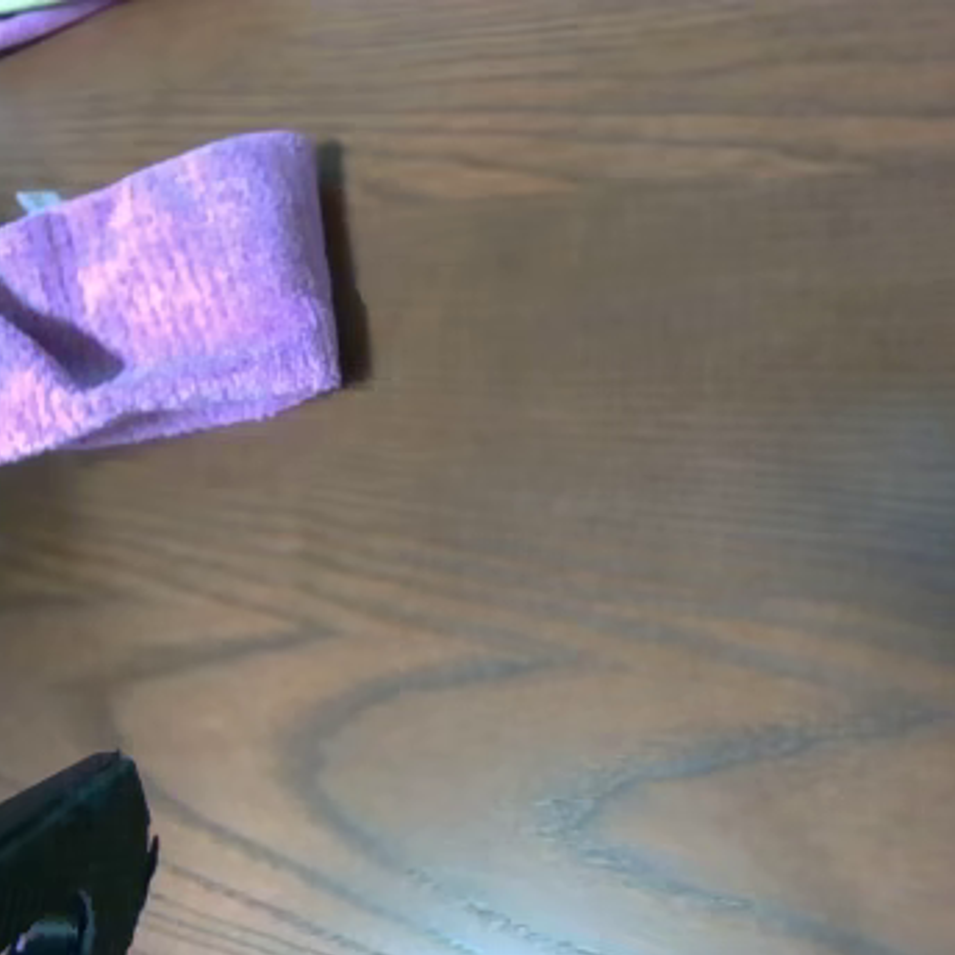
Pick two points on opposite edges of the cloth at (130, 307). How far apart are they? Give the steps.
Actual size ~ 10.5 cm
Edges: (108, 188), (154, 437)
Size in the image = sqrt((154 - 108)**2 + (437 - 188)**2) = 253 px
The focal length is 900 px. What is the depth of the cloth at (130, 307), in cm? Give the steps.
Depth = focal length * actual size / size in the image = 900 * 10.5 / 253 = 37.4 cm
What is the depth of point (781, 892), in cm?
23.8
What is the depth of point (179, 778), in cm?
31.3
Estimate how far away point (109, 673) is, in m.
0.339
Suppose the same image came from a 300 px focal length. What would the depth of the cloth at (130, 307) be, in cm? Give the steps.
Depth = focal length * actual size / size in the image = 300 * 10.5 / 253 = 12.5 cm
